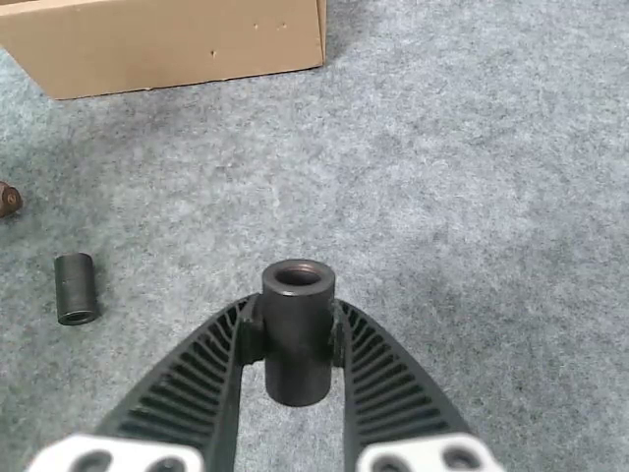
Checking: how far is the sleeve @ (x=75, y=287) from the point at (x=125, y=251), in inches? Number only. 1.2
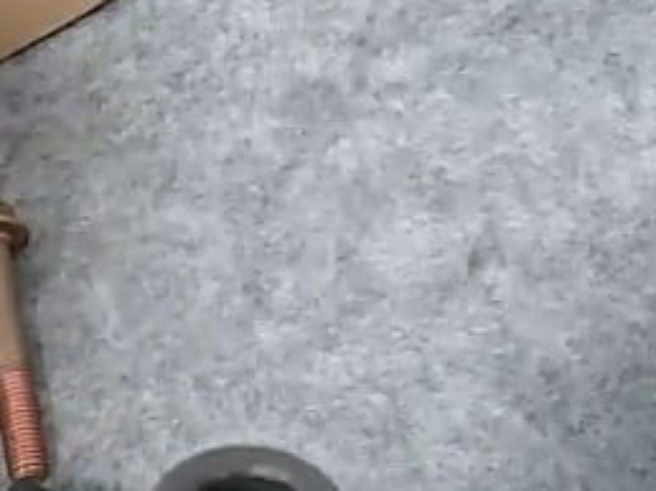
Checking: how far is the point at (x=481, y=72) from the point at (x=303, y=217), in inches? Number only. 2.2
